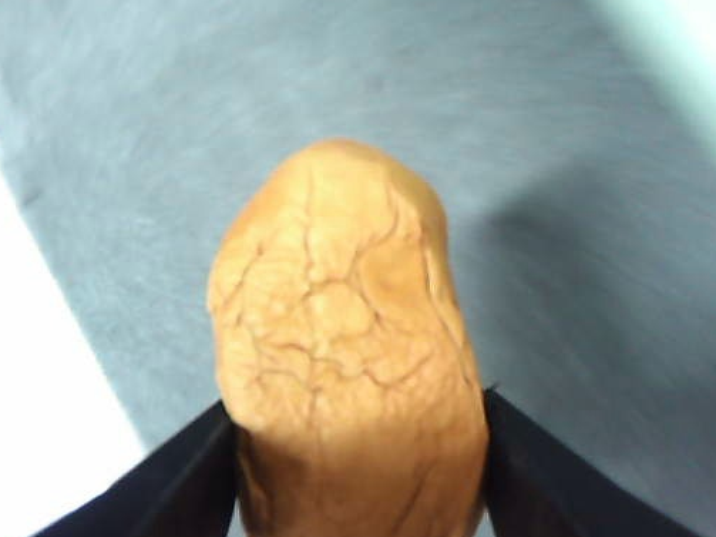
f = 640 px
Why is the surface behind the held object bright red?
The surface behind the held object is grey, not bright red.
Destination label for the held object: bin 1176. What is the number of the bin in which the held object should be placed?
Bin 1176.
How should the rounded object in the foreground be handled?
It should be held gently but securely, as its creased surface may be damaged by excessive pressure.
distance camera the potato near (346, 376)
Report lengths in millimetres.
97 millimetres
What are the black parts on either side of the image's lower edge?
They appear to be the fingers of the gripper.
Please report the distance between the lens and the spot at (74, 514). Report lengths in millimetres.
81 millimetres
